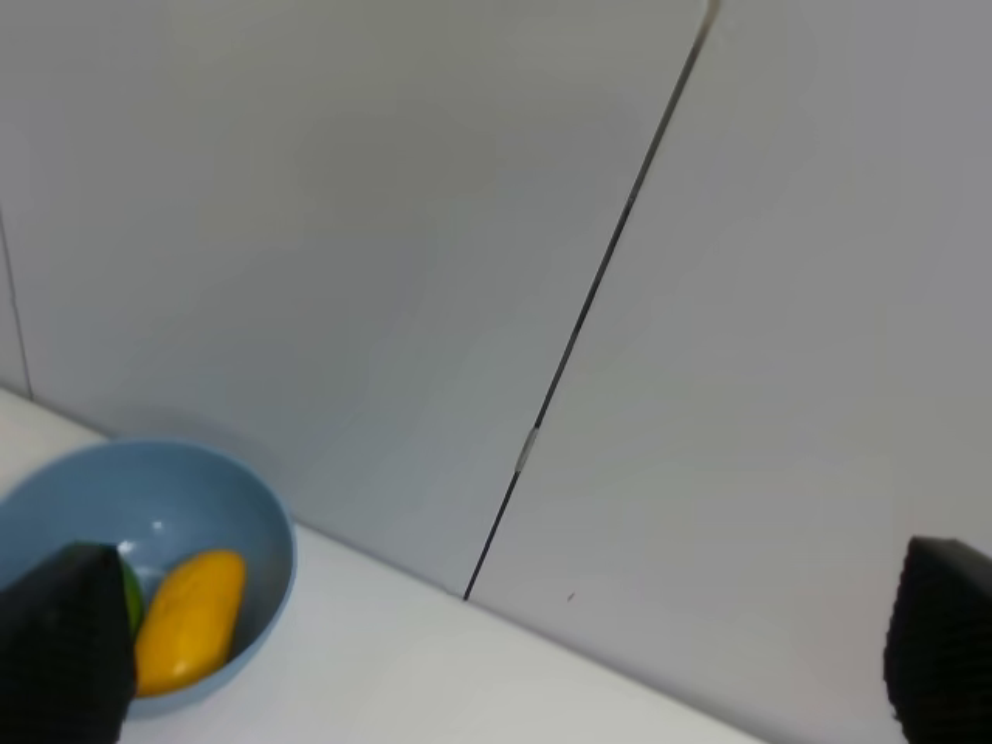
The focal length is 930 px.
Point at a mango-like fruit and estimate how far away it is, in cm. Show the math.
Location: (191, 622)
Opposite edges: (146, 614), (231, 635)
Apparent size = sqrt((231 - 146)**2 + (635 - 614)**2) = 88 px
Physical size ~ 5.6 cm
Depth = focal length * physical size / apparent size = 930 * 5.6 / 88 = 59.2 cm
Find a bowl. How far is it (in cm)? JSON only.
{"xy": [157, 493], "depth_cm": 69.1}
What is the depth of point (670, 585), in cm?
66.5
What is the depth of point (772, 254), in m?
0.466
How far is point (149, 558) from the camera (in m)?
0.695
